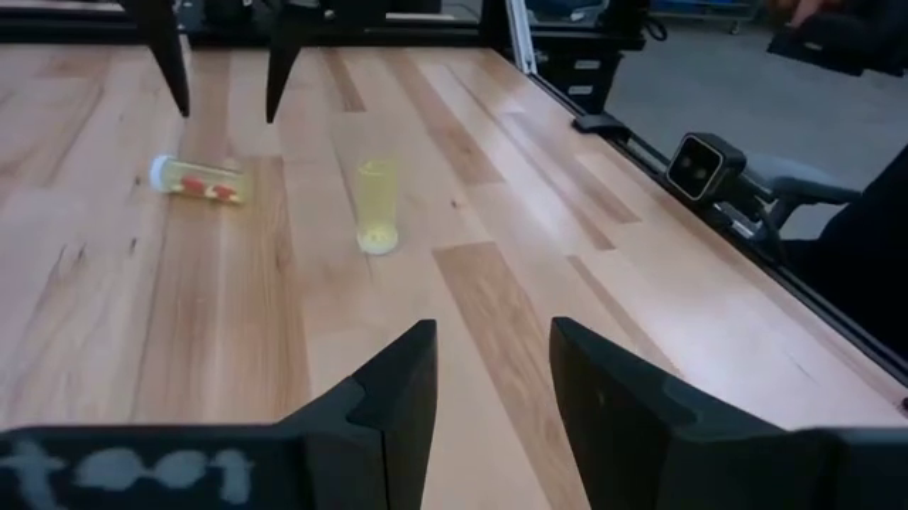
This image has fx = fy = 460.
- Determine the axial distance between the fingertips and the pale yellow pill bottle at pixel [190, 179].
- 22.5cm
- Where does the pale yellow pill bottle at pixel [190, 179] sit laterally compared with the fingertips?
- left by 19.9cm
